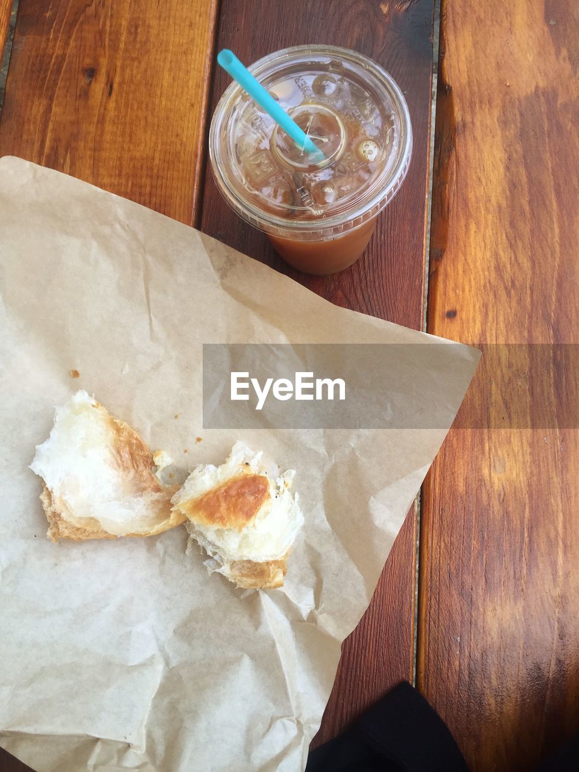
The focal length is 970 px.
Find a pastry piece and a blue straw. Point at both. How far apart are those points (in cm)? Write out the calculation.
Pastry piece: at (99, 477), depth: about 54.3 cm
Blue straw: at (267, 102), depth: about 46.6 cm
Gap across the image: about 20.9 cm
Depth gap = 54.3 - 46.6 = 7.7 cm
Total distance = sqrt(gap across the image^2 + depth gap^2) = sqrt(20.9^2 + 7.7^2) = 22.3 cm
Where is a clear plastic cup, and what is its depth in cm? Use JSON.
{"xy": [292, 177], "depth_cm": 50.3}
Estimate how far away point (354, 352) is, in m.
0.539
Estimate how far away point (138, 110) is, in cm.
57.6
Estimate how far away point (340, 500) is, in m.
0.536
